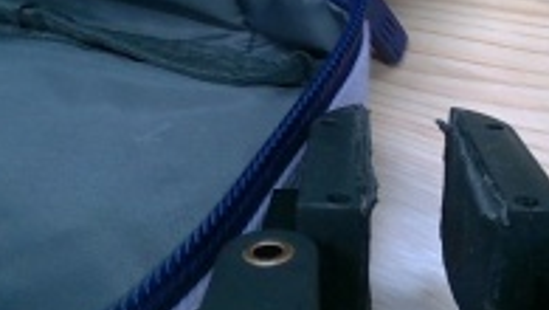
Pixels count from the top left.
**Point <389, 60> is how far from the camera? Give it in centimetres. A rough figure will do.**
Approx. 15 centimetres

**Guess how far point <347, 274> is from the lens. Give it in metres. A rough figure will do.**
Approx. 0.08 metres

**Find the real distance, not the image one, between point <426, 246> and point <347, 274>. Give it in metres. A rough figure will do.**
Approx. 0.06 metres

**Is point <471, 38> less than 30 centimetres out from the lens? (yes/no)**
Yes

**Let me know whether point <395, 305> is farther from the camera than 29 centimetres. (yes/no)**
No

